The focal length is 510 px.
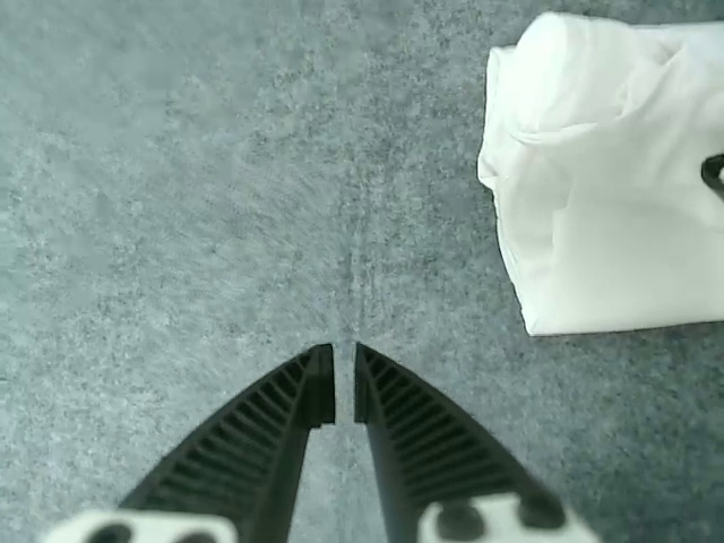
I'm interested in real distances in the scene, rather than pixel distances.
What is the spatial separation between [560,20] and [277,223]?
16.8 centimetres

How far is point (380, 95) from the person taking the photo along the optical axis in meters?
0.273

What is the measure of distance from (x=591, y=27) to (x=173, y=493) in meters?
0.246

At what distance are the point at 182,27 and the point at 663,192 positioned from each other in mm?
272

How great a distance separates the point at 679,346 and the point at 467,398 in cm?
10.3

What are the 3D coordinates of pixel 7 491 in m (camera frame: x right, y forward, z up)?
(-0.214, 0.308, -0.133)

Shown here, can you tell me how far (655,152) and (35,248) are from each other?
34.1 cm

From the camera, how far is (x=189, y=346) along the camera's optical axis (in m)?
0.289

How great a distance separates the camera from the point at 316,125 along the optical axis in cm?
27.9

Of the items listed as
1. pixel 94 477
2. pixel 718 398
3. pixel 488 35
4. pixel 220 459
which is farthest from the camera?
pixel 94 477

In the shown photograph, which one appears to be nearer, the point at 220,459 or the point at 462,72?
the point at 220,459

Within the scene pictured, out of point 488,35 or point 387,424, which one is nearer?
point 387,424

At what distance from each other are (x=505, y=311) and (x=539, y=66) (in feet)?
0.385

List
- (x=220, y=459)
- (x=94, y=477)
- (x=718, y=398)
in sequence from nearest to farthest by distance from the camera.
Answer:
1. (x=220, y=459)
2. (x=718, y=398)
3. (x=94, y=477)

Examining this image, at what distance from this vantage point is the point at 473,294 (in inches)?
10.29

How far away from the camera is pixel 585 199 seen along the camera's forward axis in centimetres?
24.9

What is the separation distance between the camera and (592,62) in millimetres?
228

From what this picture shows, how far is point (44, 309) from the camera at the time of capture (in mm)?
307

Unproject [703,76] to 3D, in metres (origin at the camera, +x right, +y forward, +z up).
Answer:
(0.151, 0.224, 0.086)

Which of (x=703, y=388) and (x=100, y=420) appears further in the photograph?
(x=100, y=420)

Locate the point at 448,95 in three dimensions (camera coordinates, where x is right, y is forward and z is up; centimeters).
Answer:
(4.6, 26.7, 9.2)

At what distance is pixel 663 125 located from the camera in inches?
8.97

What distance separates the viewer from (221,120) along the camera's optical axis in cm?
29.0
